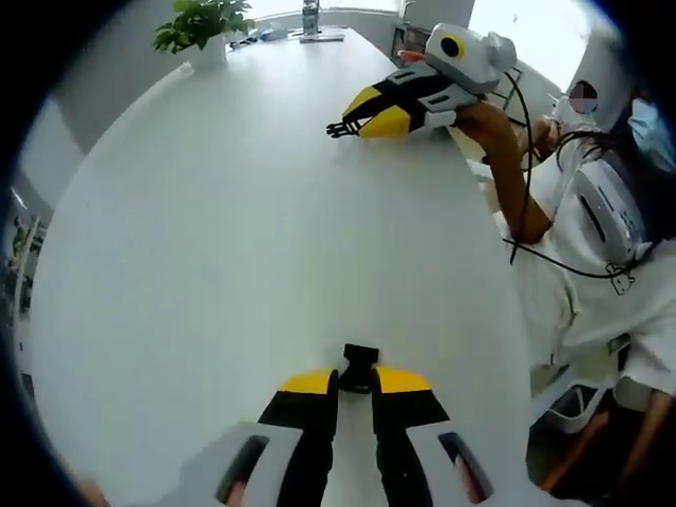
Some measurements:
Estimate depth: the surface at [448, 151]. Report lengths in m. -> 0.207
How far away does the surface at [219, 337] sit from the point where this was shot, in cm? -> 12.5
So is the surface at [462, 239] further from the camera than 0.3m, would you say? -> nope
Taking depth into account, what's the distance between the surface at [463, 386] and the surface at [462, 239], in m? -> 0.111
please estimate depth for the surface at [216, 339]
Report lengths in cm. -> 12.4
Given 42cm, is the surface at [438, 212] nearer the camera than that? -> yep
